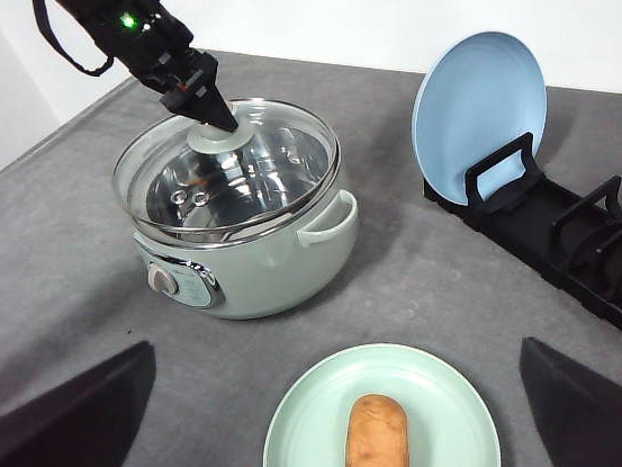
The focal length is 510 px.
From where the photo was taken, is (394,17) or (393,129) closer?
(393,129)

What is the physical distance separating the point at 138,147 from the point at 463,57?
0.38m

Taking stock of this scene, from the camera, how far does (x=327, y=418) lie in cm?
47.7

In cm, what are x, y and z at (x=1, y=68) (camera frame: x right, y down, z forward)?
(-83.8, -44.9, 143.2)

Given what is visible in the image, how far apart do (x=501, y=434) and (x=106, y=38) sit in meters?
0.47

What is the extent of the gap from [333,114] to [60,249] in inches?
18.23

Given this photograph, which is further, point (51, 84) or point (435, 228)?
point (51, 84)

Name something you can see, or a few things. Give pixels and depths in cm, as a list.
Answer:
- black dish rack [577, 252]: 52.9 cm
- green plate [452, 427]: 44.7 cm
- steamer [244, 252]: 48.9 cm
- dark grey table [440, 290]: 56.2 cm

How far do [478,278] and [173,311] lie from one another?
14.11 inches

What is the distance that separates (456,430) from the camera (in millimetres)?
444

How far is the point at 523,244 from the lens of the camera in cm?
55.4

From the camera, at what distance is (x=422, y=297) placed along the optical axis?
0.56 meters

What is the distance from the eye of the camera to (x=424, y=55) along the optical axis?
0.88 meters

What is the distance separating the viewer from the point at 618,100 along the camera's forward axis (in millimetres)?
732

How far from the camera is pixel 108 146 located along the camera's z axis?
2.994ft

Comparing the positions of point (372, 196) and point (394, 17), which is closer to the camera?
point (372, 196)

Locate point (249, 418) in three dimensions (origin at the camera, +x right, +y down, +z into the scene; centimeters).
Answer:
(-6.0, 18.1, 50.3)

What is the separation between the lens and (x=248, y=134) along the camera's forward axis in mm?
545
